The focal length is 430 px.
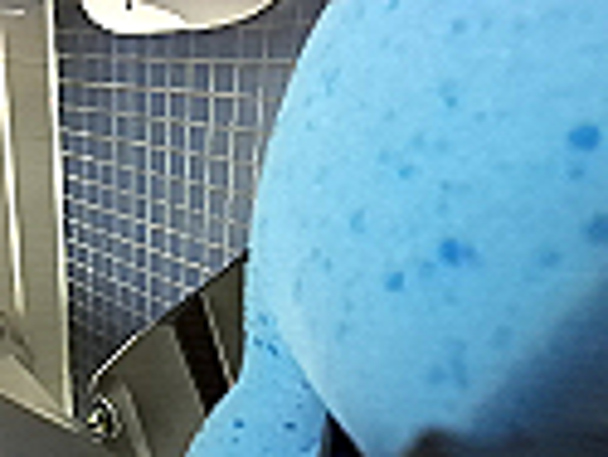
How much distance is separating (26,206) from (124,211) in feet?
0.884

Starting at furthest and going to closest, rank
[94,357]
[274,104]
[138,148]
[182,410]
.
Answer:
[94,357], [138,148], [274,104], [182,410]

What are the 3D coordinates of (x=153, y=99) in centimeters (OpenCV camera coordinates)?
(-28.3, -24.2, 79.6)

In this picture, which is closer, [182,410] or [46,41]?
[182,410]

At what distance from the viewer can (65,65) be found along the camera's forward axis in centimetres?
92.7

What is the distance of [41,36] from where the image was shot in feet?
3.020

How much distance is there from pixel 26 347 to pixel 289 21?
3.217 feet

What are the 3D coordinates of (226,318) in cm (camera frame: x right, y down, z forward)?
(-8.3, 9.7, 45.4)

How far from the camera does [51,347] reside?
1084 mm

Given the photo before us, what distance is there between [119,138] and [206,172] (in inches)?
9.98

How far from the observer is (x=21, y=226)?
0.969 m

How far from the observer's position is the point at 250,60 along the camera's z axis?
66.6 centimetres

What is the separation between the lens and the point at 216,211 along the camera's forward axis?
29.54 inches

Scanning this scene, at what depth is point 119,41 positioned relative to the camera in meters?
0.822

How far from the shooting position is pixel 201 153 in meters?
0.748

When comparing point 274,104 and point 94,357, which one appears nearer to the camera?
point 274,104

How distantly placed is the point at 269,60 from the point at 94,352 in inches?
33.03
